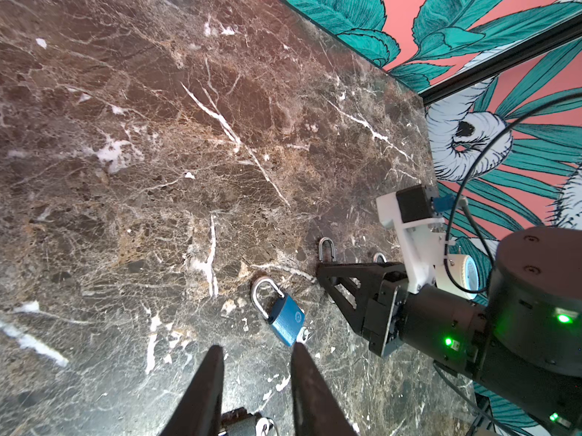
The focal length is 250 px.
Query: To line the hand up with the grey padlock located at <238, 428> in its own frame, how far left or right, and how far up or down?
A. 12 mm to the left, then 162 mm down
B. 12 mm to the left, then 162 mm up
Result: A
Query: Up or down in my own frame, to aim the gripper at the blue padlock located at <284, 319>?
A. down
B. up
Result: A
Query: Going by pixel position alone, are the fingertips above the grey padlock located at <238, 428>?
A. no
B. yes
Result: B
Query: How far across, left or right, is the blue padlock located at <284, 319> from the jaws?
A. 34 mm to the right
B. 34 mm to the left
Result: A
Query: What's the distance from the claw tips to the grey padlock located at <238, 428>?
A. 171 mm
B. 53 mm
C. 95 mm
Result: A
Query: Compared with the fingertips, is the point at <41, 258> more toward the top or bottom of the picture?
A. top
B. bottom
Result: A
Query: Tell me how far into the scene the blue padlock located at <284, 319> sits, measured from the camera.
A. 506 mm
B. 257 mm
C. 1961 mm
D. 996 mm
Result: B
